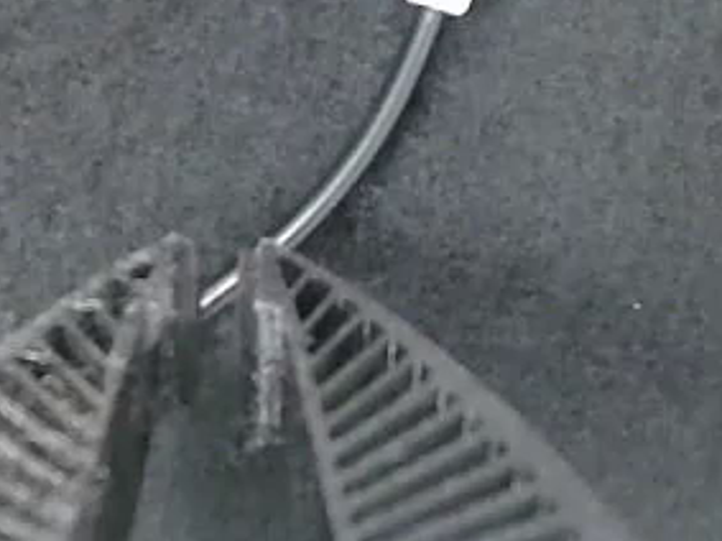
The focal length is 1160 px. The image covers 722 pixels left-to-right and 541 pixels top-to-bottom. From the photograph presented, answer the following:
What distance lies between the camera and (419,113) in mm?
135

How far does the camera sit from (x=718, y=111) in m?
0.14

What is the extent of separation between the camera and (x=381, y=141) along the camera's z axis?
0.13 metres

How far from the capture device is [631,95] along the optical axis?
0.455 ft

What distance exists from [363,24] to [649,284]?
0.149 feet

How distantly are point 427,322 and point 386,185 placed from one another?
0.65 inches

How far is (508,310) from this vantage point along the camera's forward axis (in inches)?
5.43

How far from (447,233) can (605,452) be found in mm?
31

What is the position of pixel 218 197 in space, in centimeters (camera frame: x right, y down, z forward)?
(-1.6, -0.8, 13.2)

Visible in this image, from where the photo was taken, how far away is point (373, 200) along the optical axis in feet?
0.44

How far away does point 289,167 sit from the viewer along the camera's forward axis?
0.13m

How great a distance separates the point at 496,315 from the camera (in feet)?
0.45

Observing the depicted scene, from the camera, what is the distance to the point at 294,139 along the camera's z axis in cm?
13.3

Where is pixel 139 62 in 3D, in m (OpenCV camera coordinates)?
(-0.025, -0.024, 0.130)

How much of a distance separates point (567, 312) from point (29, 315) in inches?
2.43

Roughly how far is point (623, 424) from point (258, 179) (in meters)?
0.05

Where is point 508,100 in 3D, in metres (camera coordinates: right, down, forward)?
(0.017, -0.020, 0.136)
